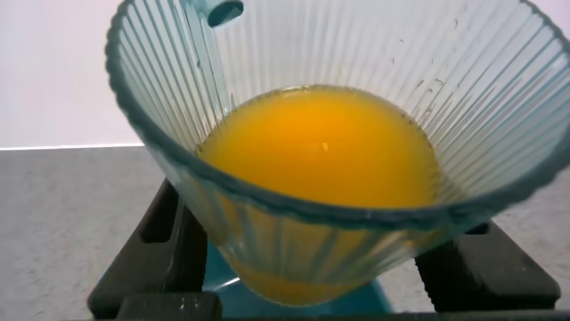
<question>Which is at less depth: the point at (420, 48) or the point at (528, 281)? Answer in JSON.</question>
<answer>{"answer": "point at (528, 281)"}</answer>
<question>Give me the difference in range between the point at (68, 25) and the point at (373, 46), the first being farther. Report lengths in cm. Answer in JSON.</question>
<answer>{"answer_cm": 18.5}</answer>
<question>Estimate the distance between the camera and the cup located at (357, 61). Report lengths in cm. Answer in JSON.</question>
<answer>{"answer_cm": 12.4}</answer>
<question>what is distance of the point at (121, 172) to the camera
Report lengths in cm. Answer in JSON.</question>
<answer>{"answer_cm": 41.3}</answer>
<question>At what distance from the camera does the point at (177, 30) appear (cm)? Answer in JSON.</question>
<answer>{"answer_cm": 9.2}</answer>
<question>How far away from the viewer does the point at (28, 199) sit (cm)? Answer in JSON.</question>
<answer>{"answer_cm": 39.8}</answer>
<question>Between the point at (420, 48) and the cup located at (357, 61), how far is it (cm)? Answer in JSON.</question>
<answer>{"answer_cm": 2.6}</answer>
